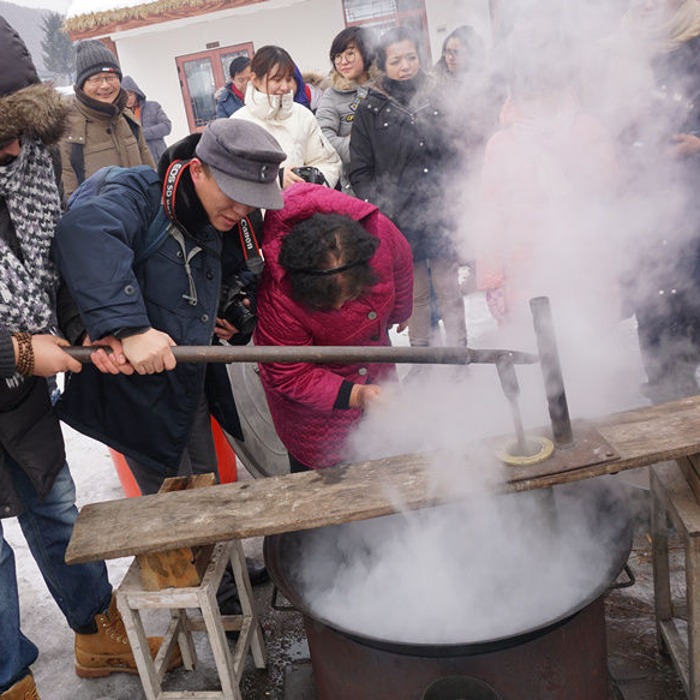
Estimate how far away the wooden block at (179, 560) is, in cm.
236.1
